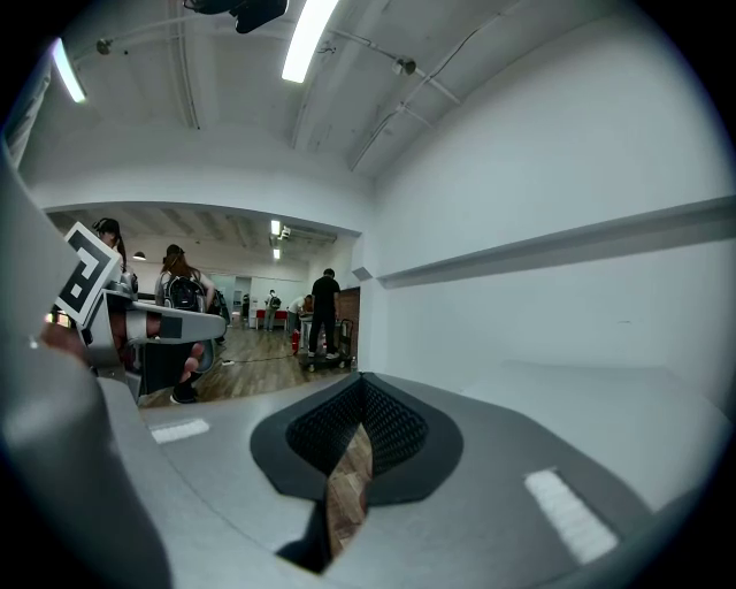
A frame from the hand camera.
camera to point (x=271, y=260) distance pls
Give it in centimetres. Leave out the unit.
627

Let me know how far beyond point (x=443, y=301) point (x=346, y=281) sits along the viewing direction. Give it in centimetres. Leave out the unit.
201

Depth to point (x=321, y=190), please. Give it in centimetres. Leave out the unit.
211

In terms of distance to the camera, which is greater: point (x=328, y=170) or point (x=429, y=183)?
point (x=328, y=170)

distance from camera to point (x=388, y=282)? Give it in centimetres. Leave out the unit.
228

